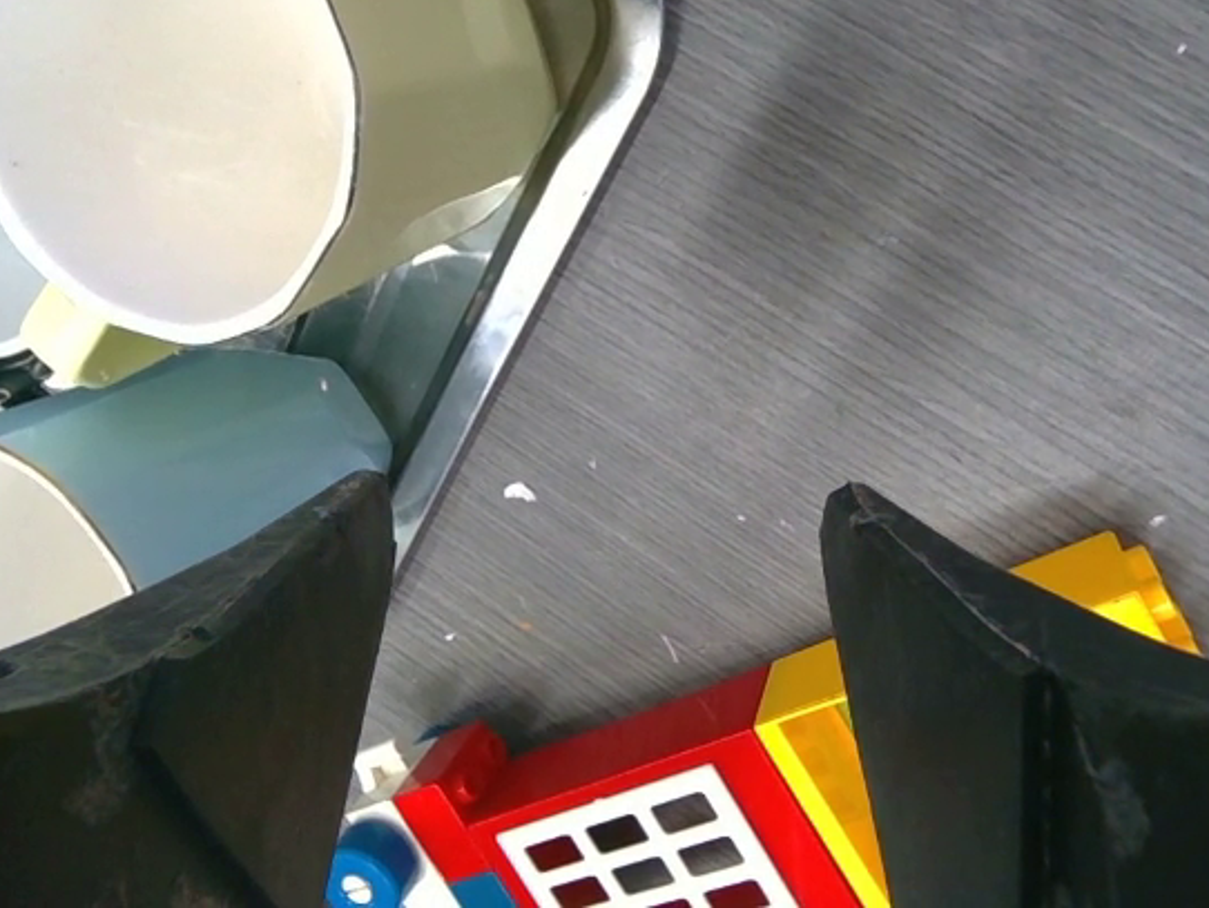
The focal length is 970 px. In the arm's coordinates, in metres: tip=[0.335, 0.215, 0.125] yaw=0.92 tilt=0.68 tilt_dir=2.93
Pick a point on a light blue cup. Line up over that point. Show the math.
Light blue cup: at (68, 496)
Spot straight below the gripper: (751, 345)
Error right in the image ≈ -0.115 m
Error up in the image ≈ -0.016 m
Image right, in the arm's axes = (cos(yaw), sin(yaw)) = (cos(0.92), sin(0.92)) = (0.606, 0.796)
Image up, in the arm's axes = (-sin(yaw), cos(yaw)) = (-0.796, 0.606)
Move = error right × image right + error up × image up = -0.115 × (0.606, 0.796) + (-0.016) × (-0.796, 0.606) = (-0.057, -0.101) m
Goal = tip + move = (0.335, 0.215) + (-0.057, -0.101) = (0.278, 0.114) m
Distance to move = √((-0.057)² + (-0.101)²) = 0.116 m
Already lined up (within 0.02 m)? 0.116 ≥ 0.02, so no
